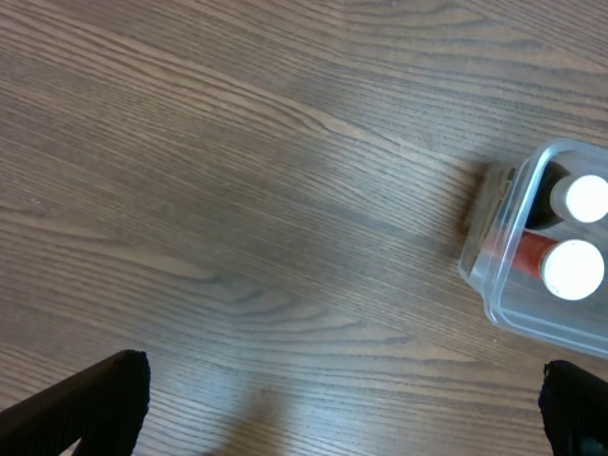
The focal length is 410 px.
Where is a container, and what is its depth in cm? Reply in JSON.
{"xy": [604, 324], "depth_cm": 38.8}
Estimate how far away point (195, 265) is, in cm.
35.5
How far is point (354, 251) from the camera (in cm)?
36.3
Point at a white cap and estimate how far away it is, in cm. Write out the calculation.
Location: (571, 267)
Endpoints: (540, 269), (603, 269)
Apparent size = 603 − 540 = 63 px
True size ≈ 3.5 cm
Depth = focal length × true size ÷ apparent size = 410 × 3.5 ÷ 63 = 22.8 cm
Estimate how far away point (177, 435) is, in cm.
37.5
